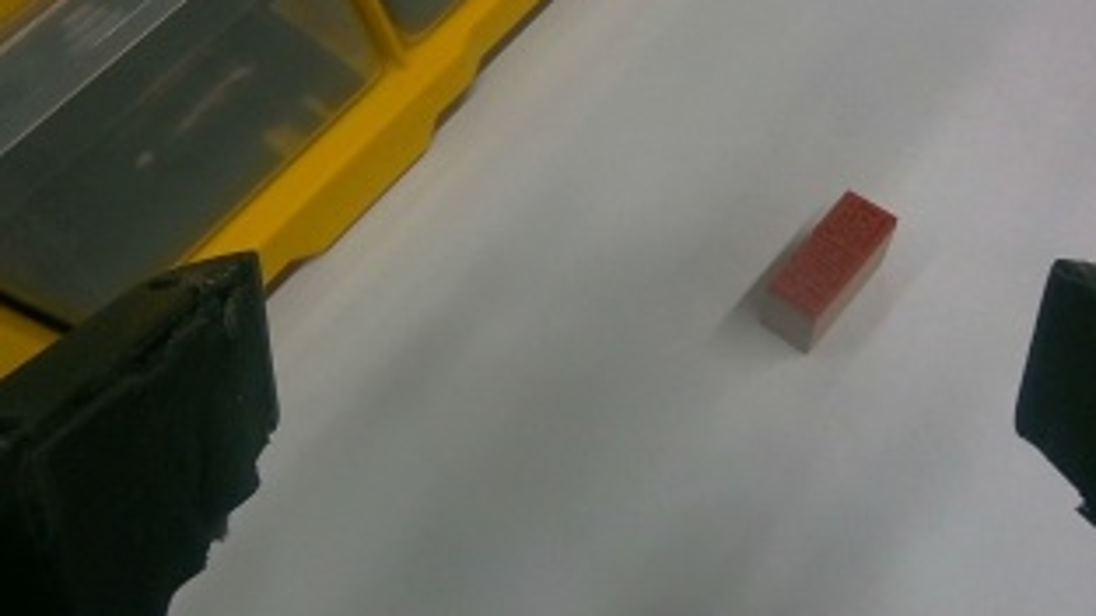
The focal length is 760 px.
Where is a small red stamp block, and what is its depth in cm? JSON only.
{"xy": [814, 285], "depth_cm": 18.2}
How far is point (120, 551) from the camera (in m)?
0.06
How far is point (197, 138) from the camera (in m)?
0.19
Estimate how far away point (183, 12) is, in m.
0.17
